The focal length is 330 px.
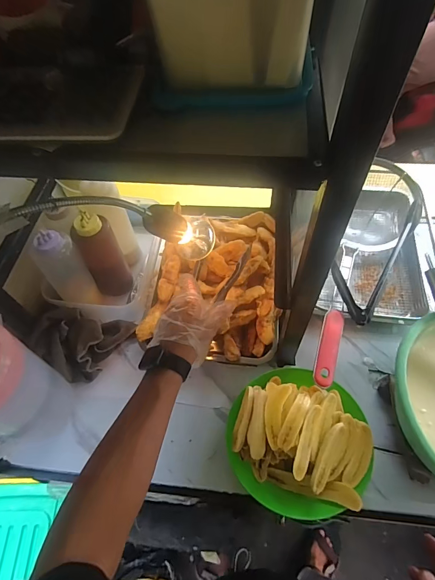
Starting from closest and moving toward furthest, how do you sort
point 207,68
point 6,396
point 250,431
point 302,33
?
1. point 302,33
2. point 207,68
3. point 6,396
4. point 250,431

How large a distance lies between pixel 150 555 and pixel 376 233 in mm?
1122

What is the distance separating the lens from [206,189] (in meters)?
0.750

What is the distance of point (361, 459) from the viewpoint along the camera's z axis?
0.487 metres

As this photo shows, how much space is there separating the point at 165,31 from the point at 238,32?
0.189 ft

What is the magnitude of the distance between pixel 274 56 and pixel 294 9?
0.110ft

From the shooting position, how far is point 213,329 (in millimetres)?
506

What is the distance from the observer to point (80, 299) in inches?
25.30

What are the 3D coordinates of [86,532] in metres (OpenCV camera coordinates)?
(-0.120, 0.221, 0.306)

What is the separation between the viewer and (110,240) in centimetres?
59.6

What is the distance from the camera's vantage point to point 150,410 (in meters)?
0.397

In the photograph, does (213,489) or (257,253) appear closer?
(213,489)

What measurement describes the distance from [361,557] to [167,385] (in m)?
1.210

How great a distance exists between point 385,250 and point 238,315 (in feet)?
1.226

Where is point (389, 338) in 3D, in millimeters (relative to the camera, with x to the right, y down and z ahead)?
(323, 92, 628)

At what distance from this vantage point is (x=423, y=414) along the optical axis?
0.499 meters

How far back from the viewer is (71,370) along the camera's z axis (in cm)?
59.2

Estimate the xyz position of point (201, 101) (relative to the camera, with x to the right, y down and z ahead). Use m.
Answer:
(-0.014, -0.168, 0.298)

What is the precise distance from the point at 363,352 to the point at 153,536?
2.105 ft

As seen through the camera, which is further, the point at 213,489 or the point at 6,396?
the point at 213,489

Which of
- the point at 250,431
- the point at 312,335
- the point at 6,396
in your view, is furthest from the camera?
the point at 312,335

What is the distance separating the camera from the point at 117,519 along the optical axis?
0.326 metres

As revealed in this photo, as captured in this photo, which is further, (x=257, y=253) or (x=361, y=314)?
(x=257, y=253)
